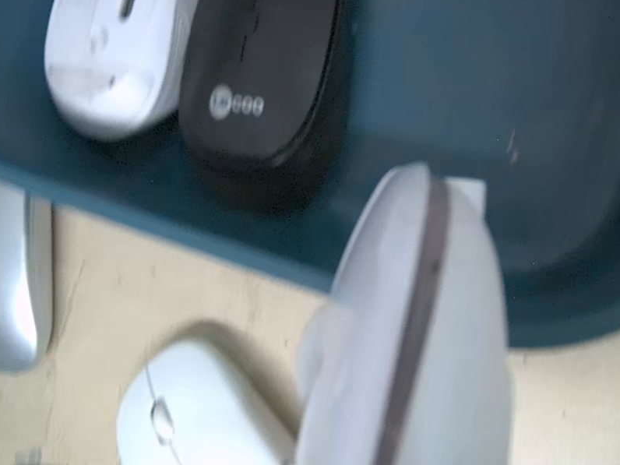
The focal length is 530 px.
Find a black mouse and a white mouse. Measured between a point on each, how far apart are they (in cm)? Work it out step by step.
Black mouse: at (265, 79), depth ≈ 17.9 cm
White mouse: at (203, 442), depth ≈ 19.1 cm
Gap across the image ≈ 12.2 cm
Depth gap = 19.1 − 17.9 = 1.2 cm
Total distance = √(gap across the image² + depth gap²) = √(12.2² + 1.2²) = 12.3 cm
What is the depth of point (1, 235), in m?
0.224
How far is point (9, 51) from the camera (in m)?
0.198
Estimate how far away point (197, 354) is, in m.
0.205
